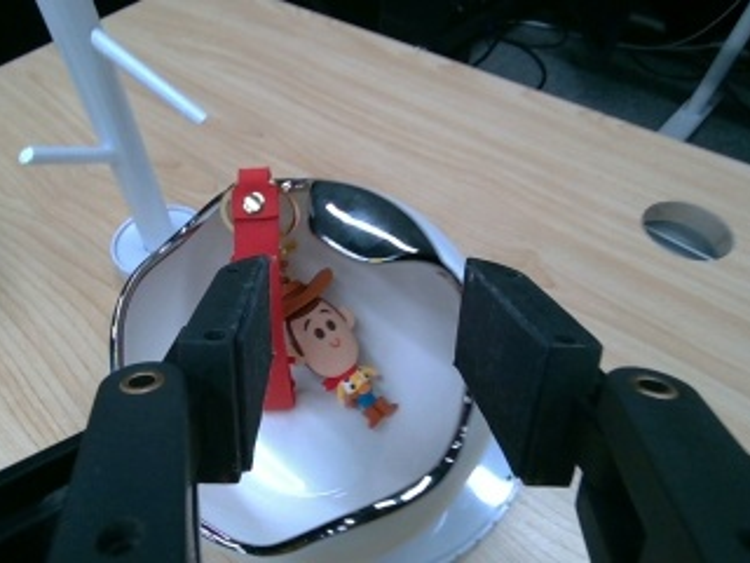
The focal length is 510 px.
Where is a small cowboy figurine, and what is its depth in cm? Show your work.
Pixel: (319, 322)
Edges: (306, 365), (356, 340)
Size in the image = sqrt((356 - 306)^2 + (365 - 340)^2) = 56 px
Real size ≈ 2.4 cm
Distance from the camera = focal length * real size / size in the image = 510 * 2.4 / 56 = 21.9 cm
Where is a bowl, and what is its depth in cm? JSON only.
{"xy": [324, 486], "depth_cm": 20.6}
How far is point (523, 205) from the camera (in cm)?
32.4
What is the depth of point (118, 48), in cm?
20.5
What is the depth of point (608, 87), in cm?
148.5
